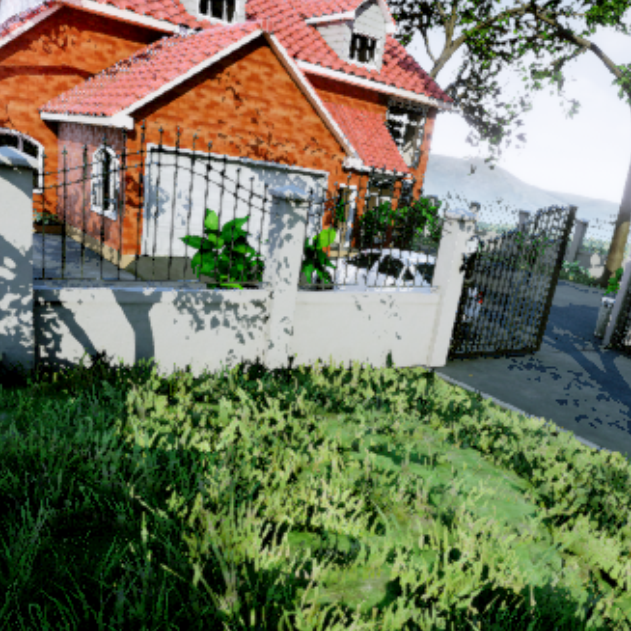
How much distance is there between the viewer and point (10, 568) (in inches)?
134

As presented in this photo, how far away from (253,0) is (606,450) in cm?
2204

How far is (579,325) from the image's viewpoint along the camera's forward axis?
54.4 feet

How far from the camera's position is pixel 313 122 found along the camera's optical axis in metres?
17.0

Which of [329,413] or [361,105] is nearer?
[329,413]

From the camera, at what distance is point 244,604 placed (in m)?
3.62

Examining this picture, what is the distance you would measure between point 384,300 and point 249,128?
26.8 feet

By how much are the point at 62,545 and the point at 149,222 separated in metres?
12.0

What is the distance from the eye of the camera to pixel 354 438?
242 inches

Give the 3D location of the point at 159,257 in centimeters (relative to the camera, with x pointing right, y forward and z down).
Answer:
(-376, 1534, -132)

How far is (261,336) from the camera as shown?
8.52 m

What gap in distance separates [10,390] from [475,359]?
790 cm

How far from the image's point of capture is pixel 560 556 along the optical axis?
4.85 meters

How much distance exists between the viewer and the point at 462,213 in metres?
9.97

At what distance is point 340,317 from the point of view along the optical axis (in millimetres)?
9235

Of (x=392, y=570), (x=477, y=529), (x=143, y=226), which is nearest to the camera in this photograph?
(x=392, y=570)

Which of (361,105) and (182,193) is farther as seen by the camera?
(361,105)

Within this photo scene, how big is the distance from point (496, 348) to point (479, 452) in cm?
616

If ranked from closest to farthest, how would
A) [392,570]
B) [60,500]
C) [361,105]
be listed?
[392,570] → [60,500] → [361,105]

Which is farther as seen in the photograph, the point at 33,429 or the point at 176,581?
the point at 33,429

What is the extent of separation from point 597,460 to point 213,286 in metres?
5.96

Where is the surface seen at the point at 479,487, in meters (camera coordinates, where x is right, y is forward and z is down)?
(1.57, 5.67, 1.64)

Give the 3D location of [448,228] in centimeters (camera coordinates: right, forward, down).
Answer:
(219, 1019, -136)
